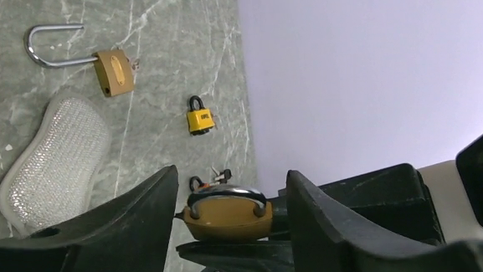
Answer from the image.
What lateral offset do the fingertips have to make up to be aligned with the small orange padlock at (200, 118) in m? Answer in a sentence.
Taken left-right from the claw, the small orange padlock at (200, 118) is located 0.077 metres to the left.

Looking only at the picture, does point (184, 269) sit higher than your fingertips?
No.

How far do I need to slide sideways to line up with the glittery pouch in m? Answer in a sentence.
Seen from the wrist camera, the glittery pouch is offset from the fingertips by 0.192 metres to the left.

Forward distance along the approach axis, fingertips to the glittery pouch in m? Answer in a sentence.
Only counting the approach direction, the glittery pouch is forward of the fingertip plane by 0.107 metres.

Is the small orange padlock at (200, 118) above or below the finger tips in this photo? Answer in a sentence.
In the photo, the small orange padlock at (200, 118) is above the finger tips.

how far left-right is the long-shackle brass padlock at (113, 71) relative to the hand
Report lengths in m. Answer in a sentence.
The side-to-side move that centers the gripper on the long-shackle brass padlock at (113, 71) is 0.166 metres to the left.

